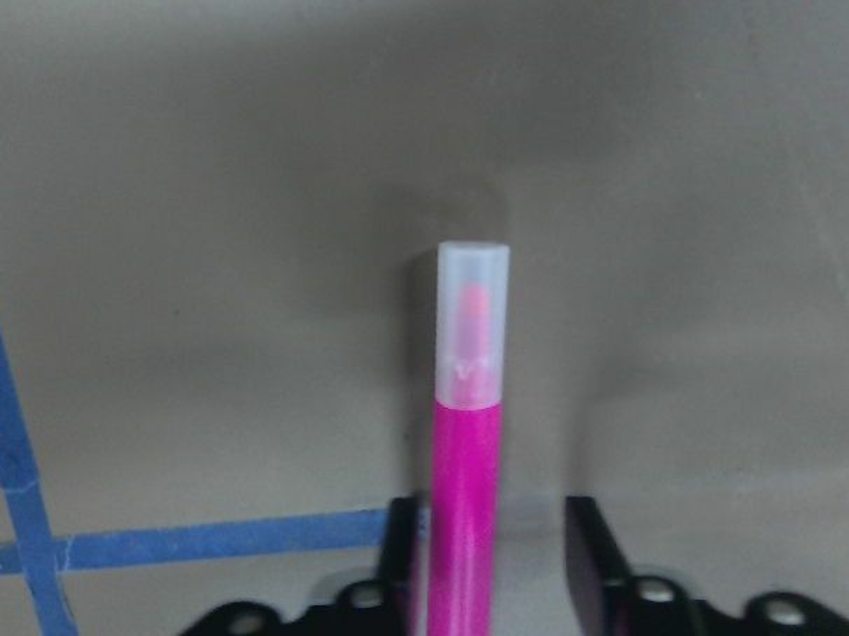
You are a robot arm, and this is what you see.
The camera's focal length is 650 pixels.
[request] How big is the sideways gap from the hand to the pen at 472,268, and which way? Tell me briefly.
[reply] 0.005 meters to the left, approximately.
